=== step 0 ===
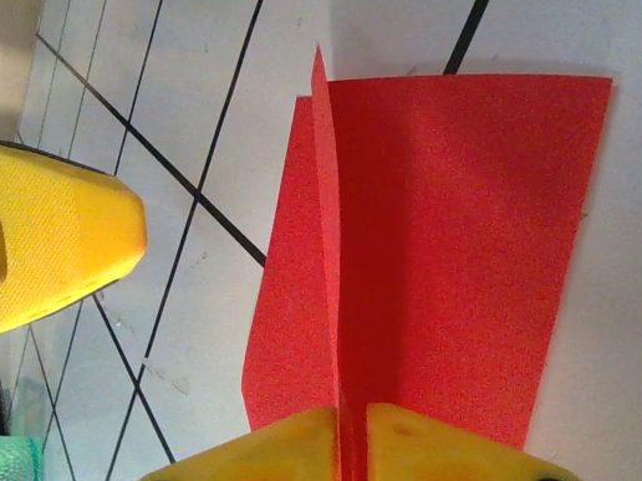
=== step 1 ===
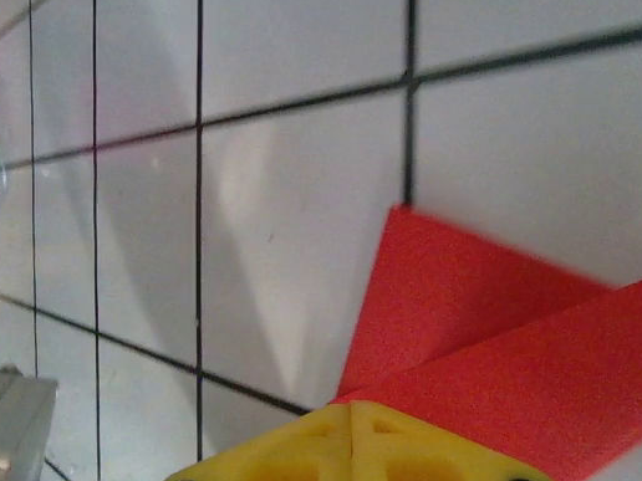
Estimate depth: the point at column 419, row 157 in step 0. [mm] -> 120mm
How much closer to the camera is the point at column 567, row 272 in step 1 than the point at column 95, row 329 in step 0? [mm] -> 185mm
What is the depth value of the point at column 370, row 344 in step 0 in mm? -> 125mm
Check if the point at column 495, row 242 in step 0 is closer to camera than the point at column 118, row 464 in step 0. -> Yep
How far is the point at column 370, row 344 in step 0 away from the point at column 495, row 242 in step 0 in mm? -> 42mm
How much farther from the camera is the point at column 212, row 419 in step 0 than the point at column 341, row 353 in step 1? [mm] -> 35mm
